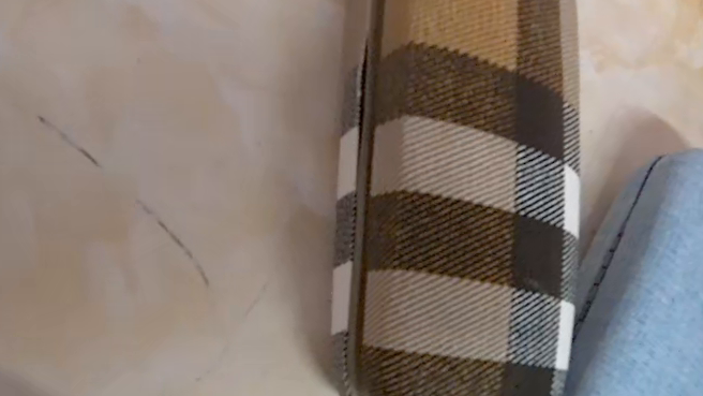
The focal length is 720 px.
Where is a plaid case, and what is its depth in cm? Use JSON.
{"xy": [459, 179], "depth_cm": 16.4}
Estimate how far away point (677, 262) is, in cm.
21.5
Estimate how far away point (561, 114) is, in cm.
18.7
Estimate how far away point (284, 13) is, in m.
0.187
